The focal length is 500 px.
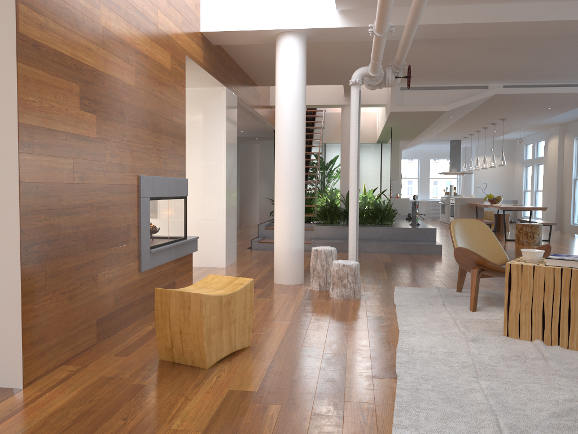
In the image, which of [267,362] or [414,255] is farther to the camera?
[414,255]

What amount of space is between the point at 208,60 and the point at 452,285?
360cm

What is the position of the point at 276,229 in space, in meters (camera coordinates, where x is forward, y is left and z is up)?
(5.32, 0.13, -0.13)

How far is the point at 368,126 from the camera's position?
13.4 meters

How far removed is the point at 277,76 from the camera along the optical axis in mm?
5246

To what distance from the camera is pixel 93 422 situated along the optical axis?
214 centimetres

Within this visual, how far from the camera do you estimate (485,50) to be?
6041 millimetres

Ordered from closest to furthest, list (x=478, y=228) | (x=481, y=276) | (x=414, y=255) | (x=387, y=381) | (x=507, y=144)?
(x=387, y=381)
(x=481, y=276)
(x=478, y=228)
(x=414, y=255)
(x=507, y=144)

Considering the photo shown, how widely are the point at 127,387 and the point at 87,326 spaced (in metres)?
0.73

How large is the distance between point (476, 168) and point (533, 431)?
1140 cm

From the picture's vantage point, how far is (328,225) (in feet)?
29.6

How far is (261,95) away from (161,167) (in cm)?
468

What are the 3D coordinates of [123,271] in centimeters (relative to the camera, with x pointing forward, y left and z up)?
(354, 117, -39)

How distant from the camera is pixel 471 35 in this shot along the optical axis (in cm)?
522

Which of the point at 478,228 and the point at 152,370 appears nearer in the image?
the point at 152,370

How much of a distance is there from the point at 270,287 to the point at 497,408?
3077 millimetres

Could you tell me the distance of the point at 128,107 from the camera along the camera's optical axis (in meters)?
3.59

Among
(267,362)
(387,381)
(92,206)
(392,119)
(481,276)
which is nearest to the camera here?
(387,381)

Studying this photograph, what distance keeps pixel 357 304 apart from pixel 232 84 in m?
3.60

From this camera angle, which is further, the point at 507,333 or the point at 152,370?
the point at 507,333

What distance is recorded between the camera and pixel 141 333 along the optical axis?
3453 millimetres

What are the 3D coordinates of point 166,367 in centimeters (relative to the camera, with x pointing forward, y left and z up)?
(280, 69, -84)

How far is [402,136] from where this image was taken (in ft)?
38.3
